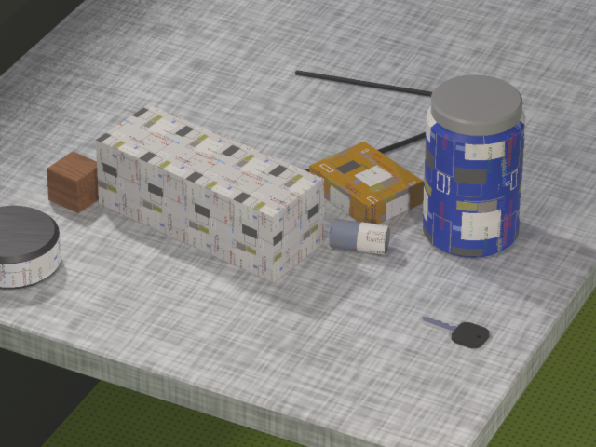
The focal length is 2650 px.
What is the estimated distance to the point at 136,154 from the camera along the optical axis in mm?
2344

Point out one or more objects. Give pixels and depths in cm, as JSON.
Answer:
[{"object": "battery", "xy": [359, 237], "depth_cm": 232.9}, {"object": "box", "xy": [210, 192], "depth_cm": 230.1}]

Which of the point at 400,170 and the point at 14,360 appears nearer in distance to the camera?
the point at 400,170

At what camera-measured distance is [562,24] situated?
2.664m

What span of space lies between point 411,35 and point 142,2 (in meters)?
0.279

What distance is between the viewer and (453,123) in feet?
7.418

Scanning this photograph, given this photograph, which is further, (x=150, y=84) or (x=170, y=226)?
(x=150, y=84)

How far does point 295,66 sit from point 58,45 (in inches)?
9.41

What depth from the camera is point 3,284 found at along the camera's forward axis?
229.2 cm

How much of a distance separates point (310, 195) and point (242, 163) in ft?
0.234

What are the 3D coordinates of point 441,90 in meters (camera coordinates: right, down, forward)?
(0.125, -0.115, 2.295)

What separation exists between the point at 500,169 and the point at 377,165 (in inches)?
6.49

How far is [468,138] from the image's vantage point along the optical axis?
226.4 cm

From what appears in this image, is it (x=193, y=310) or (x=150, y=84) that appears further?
(x=150, y=84)

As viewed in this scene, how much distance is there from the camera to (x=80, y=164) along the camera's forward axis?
2.394 meters

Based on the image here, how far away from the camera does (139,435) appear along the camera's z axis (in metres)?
3.084

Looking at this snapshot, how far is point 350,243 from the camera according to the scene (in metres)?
2.332

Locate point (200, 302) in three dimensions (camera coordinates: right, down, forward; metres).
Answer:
(-0.084, 0.068, 2.285)
